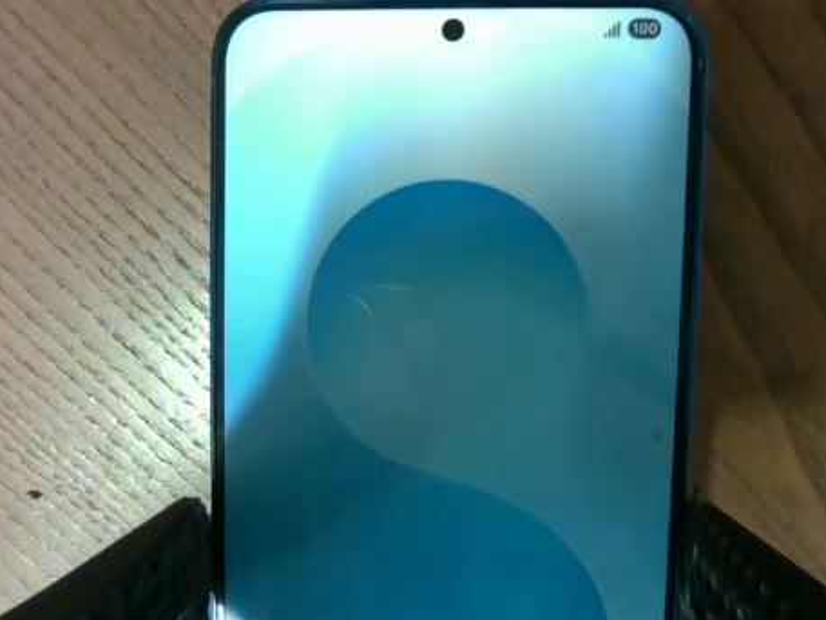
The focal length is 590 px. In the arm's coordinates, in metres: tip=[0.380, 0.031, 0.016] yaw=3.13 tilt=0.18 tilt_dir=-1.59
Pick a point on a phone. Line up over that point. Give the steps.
Phone: at (461, 144)
Going straight down, the gripper lands at: (446, 534)
Offset right in the image ≈ 0.001 m
Offset up in the image ≈ 0.060 m
Image right, in the arm's axes = (cos(yaw), sin(yaw)) = (cos(3.13), sin(3.13)) = (-1.000, 0.012)
Image up, in the arm's axes = (-sin(yaw), cos(yaw)) = (-0.012, -1.000)
Move = offset right · image right + offset up · image up = 0.001 · (-1.000, 0.012) + 0.060 · (-0.012, -1.000) = (-0.002, -0.060) m
Goal = tip + move = (0.380, 0.031) + (-0.002, -0.060) = (0.378, -0.029) m
Distance to move = √((-0.002)² + (-0.060)²) = 0.060 m
Lined up to begin with (within 0.02 m)? 0.060 ≥ 0.02, so no
